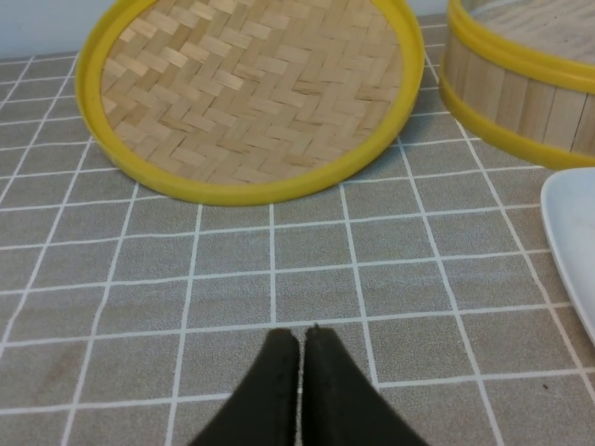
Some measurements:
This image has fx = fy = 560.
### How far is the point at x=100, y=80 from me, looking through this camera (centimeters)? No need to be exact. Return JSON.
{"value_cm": 43}

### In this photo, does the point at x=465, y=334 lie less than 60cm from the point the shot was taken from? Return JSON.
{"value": true}

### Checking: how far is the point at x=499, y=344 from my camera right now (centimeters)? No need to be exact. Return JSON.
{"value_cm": 28}

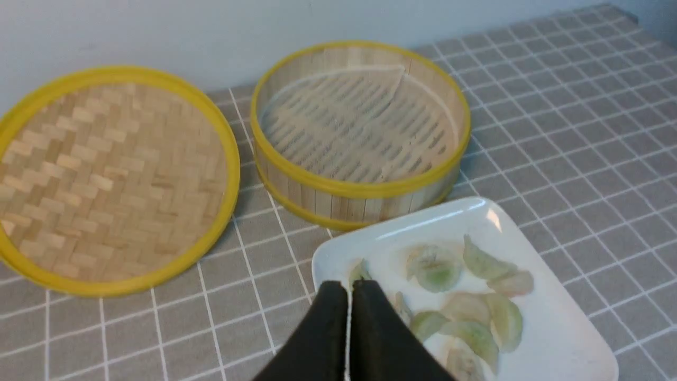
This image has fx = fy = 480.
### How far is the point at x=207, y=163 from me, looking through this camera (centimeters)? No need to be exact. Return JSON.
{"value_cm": 54}

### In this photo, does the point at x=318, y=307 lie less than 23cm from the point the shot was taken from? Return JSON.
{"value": true}

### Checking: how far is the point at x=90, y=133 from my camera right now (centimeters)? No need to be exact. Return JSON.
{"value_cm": 54}

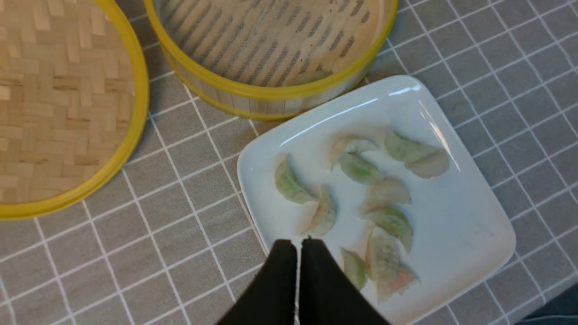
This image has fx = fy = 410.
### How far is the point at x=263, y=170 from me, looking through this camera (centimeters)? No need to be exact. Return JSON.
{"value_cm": 42}

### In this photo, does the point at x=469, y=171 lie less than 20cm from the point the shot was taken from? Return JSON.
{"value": false}

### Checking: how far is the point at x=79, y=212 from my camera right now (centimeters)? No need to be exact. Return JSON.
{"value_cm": 41}

